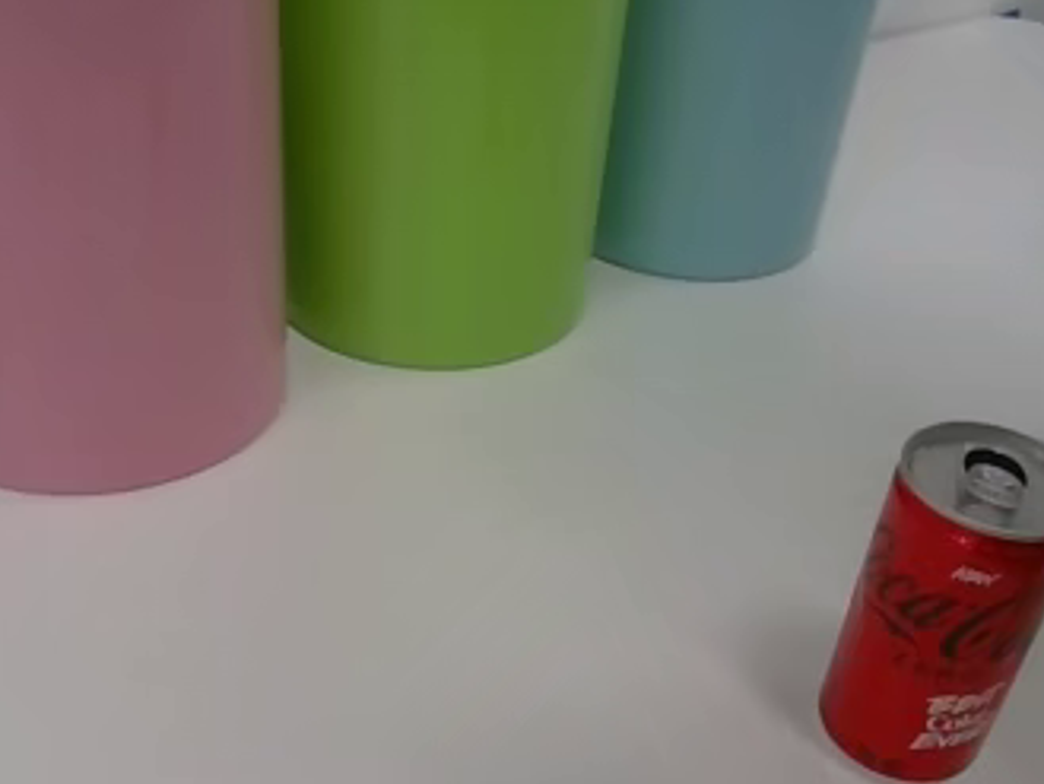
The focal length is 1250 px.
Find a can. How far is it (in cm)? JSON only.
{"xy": [950, 601], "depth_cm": 33.6}
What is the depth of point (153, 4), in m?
0.366
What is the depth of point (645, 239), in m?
0.625
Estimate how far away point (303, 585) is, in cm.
43.8
